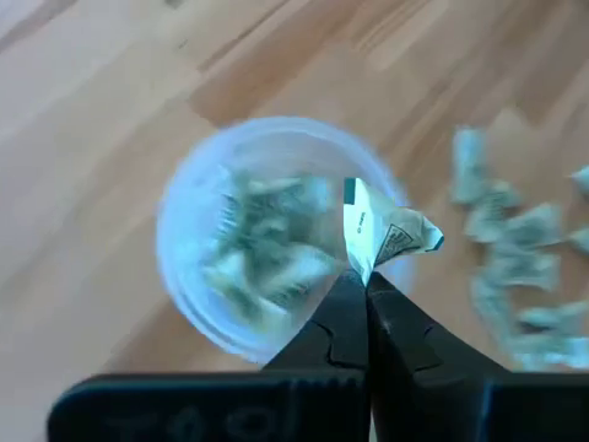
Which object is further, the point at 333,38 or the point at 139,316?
the point at 333,38

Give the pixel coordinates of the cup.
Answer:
[190,210]

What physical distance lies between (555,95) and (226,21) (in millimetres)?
267

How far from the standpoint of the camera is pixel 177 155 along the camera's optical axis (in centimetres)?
26.1

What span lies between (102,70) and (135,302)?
151 millimetres

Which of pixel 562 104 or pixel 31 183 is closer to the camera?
pixel 31 183

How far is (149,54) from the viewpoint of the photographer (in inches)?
10.84

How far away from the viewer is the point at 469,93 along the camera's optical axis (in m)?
0.301

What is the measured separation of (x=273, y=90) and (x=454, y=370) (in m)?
0.254

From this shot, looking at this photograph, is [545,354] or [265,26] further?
[265,26]

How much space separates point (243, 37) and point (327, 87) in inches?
2.71

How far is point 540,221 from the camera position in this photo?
274mm

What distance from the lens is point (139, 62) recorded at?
0.273m

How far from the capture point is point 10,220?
0.788ft

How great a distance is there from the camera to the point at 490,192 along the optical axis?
0.903 ft

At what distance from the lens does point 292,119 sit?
0.275m

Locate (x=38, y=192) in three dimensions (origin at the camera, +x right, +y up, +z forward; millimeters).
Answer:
(-149, 17, 246)

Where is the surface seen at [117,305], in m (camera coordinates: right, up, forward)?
(-0.101, -0.048, 0.236)
